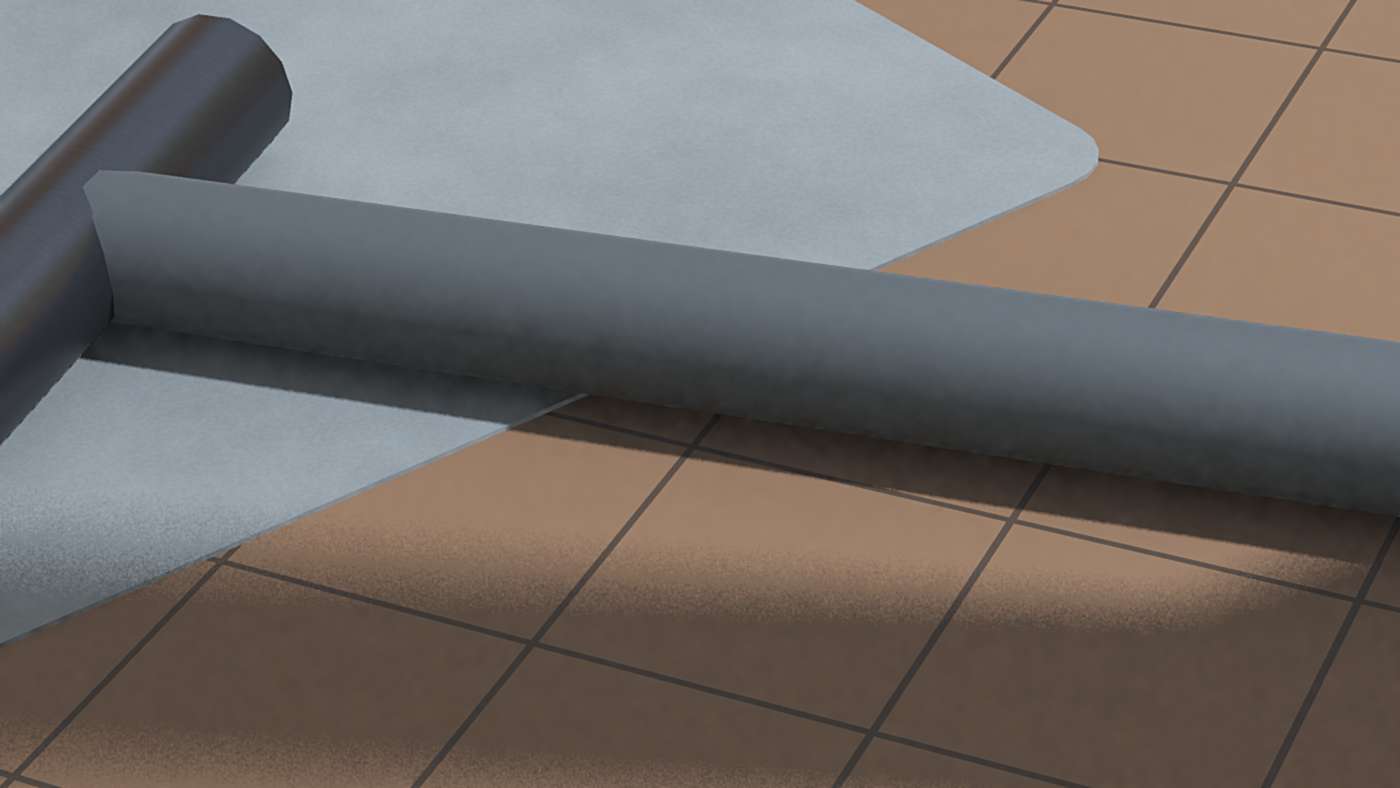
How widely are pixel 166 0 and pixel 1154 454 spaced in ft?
0.820

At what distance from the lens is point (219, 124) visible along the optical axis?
0.547 meters

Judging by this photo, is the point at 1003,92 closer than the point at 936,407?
No

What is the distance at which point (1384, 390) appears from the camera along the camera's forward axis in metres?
0.455

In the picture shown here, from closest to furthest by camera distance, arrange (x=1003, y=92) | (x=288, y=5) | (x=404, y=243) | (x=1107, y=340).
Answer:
(x=1107, y=340), (x=404, y=243), (x=1003, y=92), (x=288, y=5)

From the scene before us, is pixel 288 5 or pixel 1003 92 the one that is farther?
pixel 288 5

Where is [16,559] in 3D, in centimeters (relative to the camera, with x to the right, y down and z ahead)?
(-10.1, 2.4, 47.9)

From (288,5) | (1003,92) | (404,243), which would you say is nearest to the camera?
(404,243)

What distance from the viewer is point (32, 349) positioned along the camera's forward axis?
49.6 cm

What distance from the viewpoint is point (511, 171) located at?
22.32 inches

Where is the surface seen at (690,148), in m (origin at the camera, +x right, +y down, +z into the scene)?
(-0.002, -0.043, 0.570)

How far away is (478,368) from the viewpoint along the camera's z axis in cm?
50.1

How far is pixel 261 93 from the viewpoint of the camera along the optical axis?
55.9cm

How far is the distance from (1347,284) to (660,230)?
0.375 ft

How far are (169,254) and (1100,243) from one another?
0.502 ft

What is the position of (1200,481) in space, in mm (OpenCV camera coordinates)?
(73, 13, 470)

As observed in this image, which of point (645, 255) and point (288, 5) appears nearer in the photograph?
point (645, 255)

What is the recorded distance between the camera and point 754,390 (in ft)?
1.589

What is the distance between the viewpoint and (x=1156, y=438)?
0.465 meters

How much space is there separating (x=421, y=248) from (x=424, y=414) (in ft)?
0.086

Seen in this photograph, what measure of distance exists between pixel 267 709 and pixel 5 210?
10.9 cm

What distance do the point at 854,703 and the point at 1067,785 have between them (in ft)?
0.109

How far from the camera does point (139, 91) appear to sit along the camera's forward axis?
543 millimetres
